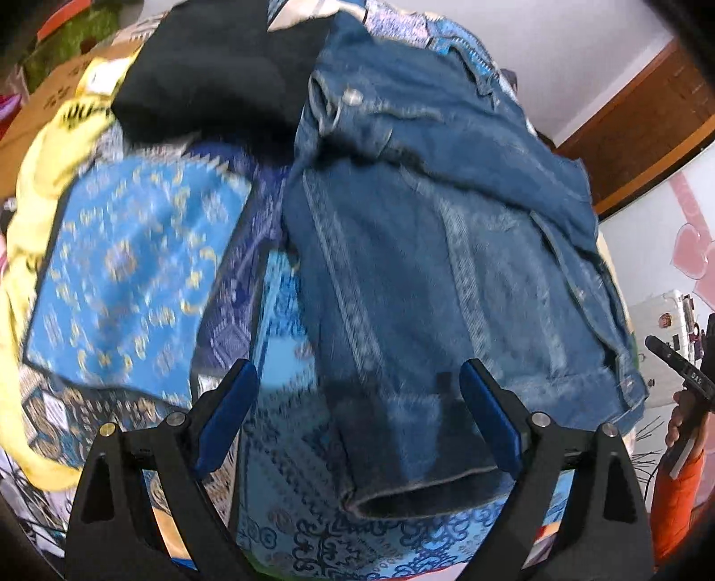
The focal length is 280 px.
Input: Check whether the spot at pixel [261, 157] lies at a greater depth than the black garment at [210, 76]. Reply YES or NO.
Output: YES
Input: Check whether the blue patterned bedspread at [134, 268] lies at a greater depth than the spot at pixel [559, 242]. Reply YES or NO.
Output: NO
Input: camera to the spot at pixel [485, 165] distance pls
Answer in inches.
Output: About 8.7 inches
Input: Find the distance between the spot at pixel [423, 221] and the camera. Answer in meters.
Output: About 0.169 meters
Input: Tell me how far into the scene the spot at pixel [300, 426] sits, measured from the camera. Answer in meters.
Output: About 0.164 meters
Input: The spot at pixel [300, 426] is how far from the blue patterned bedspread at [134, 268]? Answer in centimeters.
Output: About 16.7 centimeters
